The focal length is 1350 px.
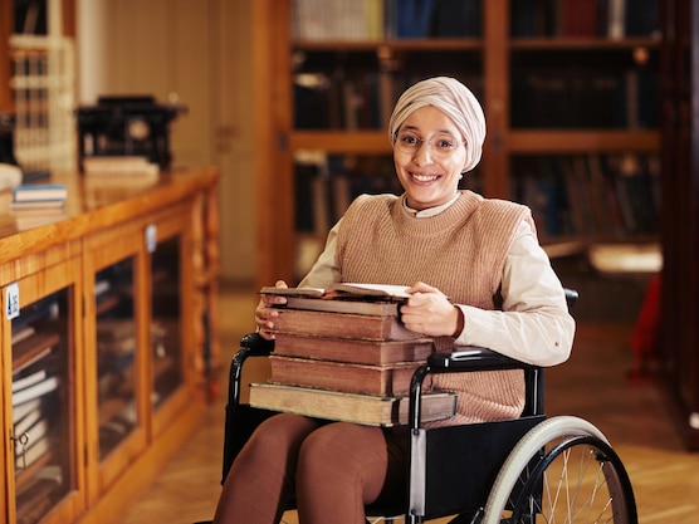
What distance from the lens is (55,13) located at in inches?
264

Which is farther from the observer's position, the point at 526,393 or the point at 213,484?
the point at 213,484

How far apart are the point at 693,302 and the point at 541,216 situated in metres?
2.03

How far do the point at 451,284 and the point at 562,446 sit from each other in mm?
349

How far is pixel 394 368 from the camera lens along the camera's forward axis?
7.23ft

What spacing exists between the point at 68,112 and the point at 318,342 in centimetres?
476

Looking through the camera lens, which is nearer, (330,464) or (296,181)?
(330,464)

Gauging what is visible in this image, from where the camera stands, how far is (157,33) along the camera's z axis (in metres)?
8.10

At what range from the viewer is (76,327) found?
10.3 ft

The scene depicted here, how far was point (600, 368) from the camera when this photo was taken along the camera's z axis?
5568 mm

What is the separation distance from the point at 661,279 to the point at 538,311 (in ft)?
9.70

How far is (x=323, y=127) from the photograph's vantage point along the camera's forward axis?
605 centimetres

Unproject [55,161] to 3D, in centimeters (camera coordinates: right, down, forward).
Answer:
(-145, -50, 668)

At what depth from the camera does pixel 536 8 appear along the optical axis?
605 cm

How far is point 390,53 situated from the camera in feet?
20.0

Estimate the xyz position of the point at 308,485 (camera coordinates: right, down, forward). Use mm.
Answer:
(-66, 360, 2168)

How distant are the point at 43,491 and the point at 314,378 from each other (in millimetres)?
962

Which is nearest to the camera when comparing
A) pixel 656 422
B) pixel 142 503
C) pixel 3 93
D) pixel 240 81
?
pixel 142 503

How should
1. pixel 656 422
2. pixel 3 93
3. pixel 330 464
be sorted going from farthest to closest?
pixel 3 93 → pixel 656 422 → pixel 330 464

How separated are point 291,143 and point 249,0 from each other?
7.49 feet

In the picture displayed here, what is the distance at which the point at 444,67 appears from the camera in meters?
6.13

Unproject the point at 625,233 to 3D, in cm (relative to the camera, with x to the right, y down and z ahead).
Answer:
(126, -13, 616)

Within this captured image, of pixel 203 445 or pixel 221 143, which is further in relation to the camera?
pixel 221 143
